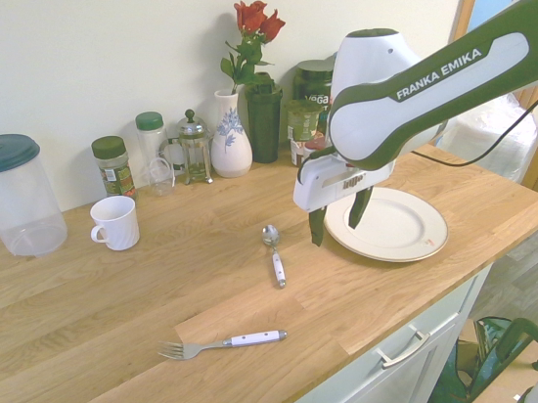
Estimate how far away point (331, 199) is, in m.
0.617
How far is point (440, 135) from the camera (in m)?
0.480
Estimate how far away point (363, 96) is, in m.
0.411
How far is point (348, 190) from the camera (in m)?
0.632
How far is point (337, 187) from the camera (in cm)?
61.1
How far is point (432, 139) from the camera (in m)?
0.473
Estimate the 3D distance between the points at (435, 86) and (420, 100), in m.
0.019
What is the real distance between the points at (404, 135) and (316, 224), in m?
0.285
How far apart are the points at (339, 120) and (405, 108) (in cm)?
7.6
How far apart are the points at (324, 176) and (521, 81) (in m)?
0.294
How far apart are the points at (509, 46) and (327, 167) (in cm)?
28.9
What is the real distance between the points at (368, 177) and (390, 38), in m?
0.229
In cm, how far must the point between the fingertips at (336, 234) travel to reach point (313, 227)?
6.4
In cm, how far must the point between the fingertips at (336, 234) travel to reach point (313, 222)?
7.4
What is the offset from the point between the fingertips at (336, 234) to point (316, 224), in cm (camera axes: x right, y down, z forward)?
-4.4, -1.9, -5.7
